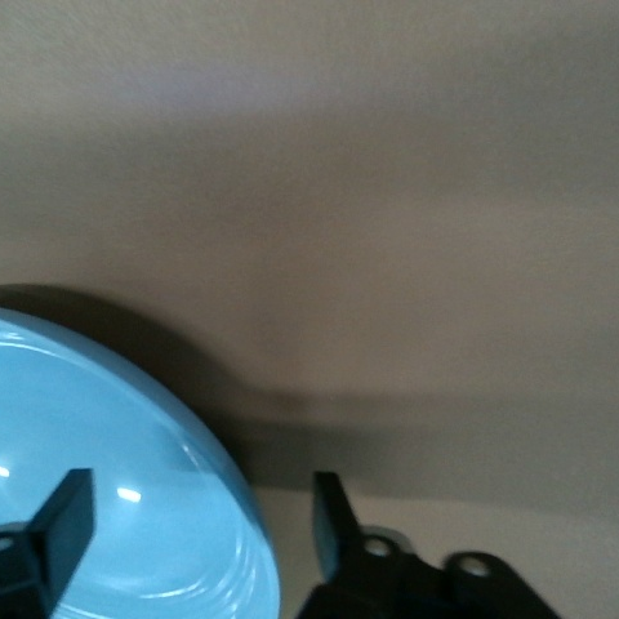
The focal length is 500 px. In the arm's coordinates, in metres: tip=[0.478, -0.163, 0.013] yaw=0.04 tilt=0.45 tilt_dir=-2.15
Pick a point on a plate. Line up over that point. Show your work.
Plate: pixel (44, 466)
Spot straight below the gripper: (223, 453)
Gap right in the picture ≈ -0.076 m
Gap up in the picture ≈ -0.021 m
Picture right, in the arm's axes = (cos(yaw), sin(yaw)) = (cos(0.04), sin(0.04)) = (0.999, 0.040)
Picture up, in the arm's axes = (-sin(yaw), cos(yaw)) = (-0.040, 0.999)
Move = gap right × picture right + gap up × picture up = -0.076 × (0.999, 0.040) + (-0.021) × (-0.040, 0.999) = (-0.075, -0.024) m
Target = tip + move = (0.478, -0.163) + (-0.075, -0.024) = (0.403, -0.187) m
Distance to move = √((-0.075)² + (-0.024)²) = 0.079 m
Already lined up (within 0.02 m)? 0.079 ≥ 0.02, so no
